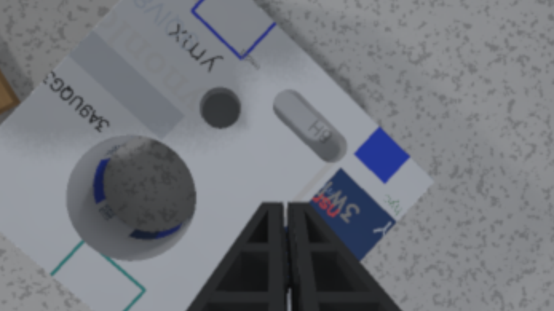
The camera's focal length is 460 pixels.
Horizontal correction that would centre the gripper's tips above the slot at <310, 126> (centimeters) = 2.9
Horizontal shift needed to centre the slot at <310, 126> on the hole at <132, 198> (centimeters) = 6.6
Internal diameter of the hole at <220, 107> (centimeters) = 1.4
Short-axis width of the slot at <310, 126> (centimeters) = 1.1
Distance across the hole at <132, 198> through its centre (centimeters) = 4.3
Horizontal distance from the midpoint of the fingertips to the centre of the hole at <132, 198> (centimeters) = 4.7
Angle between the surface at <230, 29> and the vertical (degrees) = 90
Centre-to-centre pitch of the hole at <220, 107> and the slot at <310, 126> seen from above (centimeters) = 3.2
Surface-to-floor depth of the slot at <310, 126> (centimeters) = 1.1
